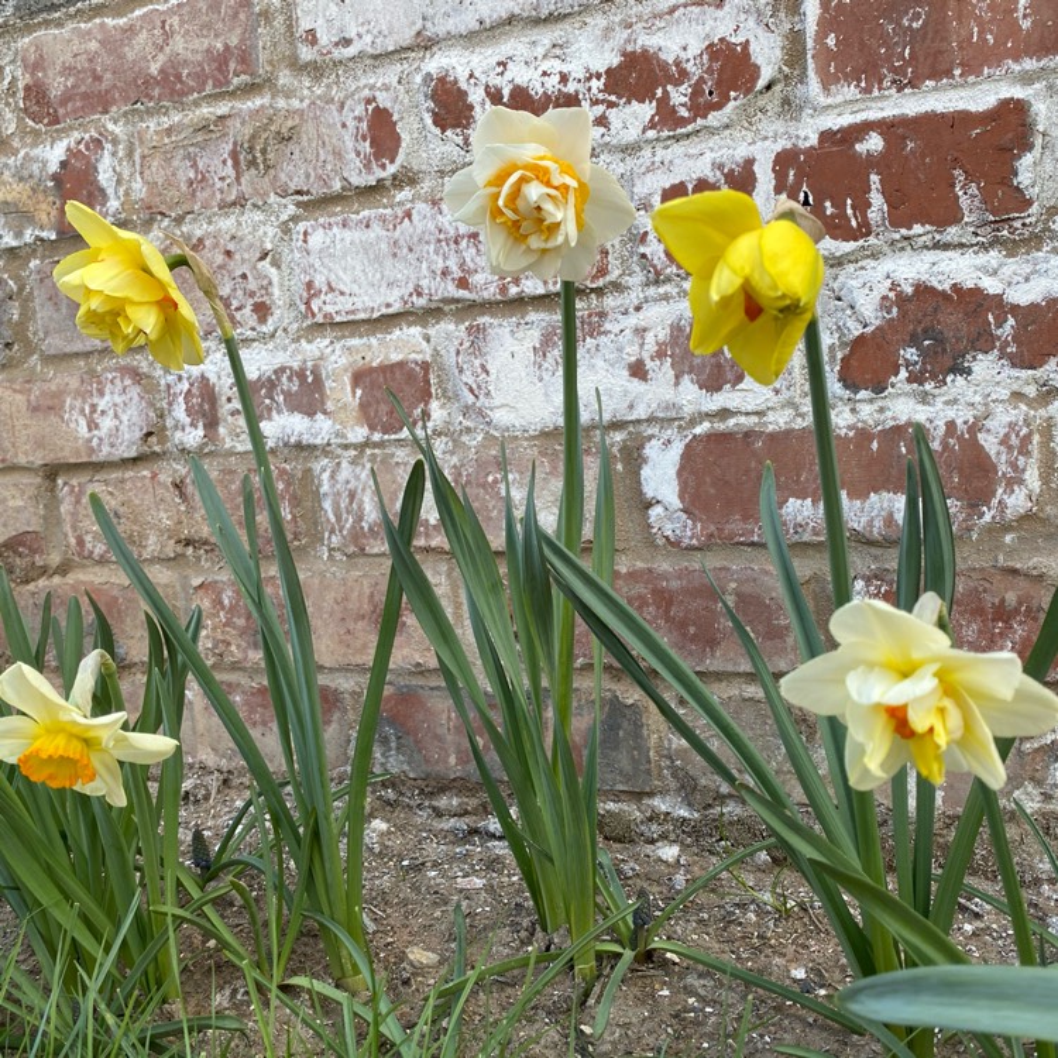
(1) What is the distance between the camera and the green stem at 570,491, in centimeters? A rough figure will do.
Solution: 80 centimeters
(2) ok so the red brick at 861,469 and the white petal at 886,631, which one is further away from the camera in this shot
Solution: the red brick
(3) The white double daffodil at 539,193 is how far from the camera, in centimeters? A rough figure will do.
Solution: 70 centimeters
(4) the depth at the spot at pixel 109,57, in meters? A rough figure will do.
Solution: 1.15 meters
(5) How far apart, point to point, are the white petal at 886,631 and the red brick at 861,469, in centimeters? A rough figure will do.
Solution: 40 centimeters
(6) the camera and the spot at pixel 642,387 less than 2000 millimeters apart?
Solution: yes
